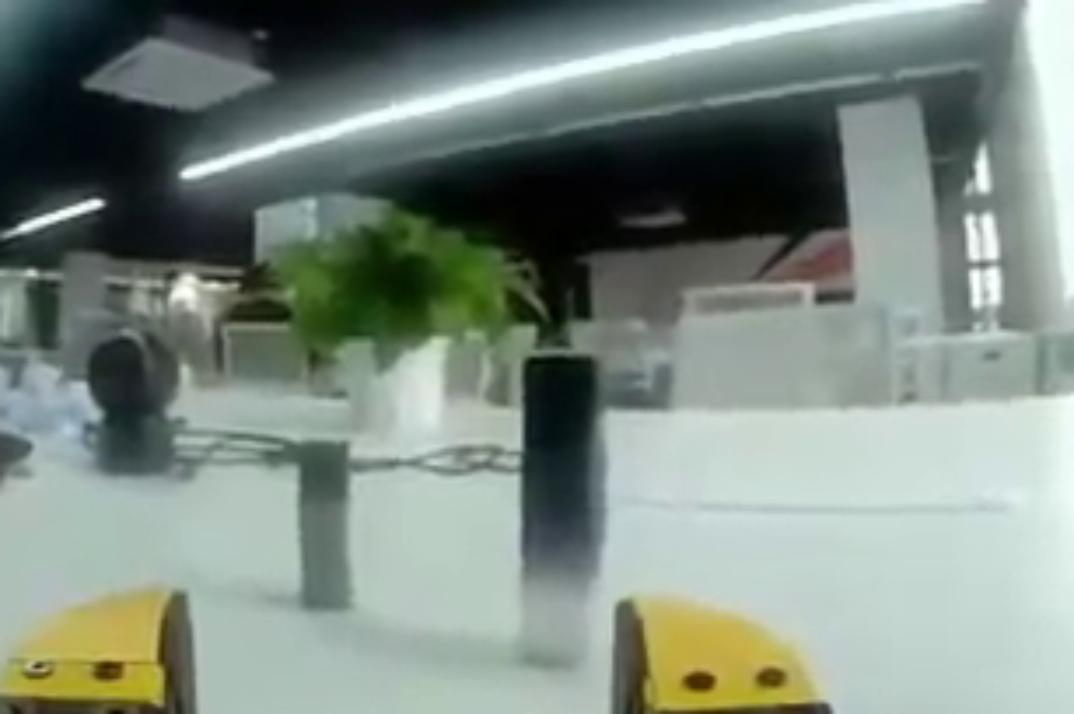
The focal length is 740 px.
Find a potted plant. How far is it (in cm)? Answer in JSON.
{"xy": [400, 281], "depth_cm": 98.7}
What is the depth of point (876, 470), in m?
0.522
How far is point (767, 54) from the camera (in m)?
3.947
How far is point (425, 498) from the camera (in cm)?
57.4
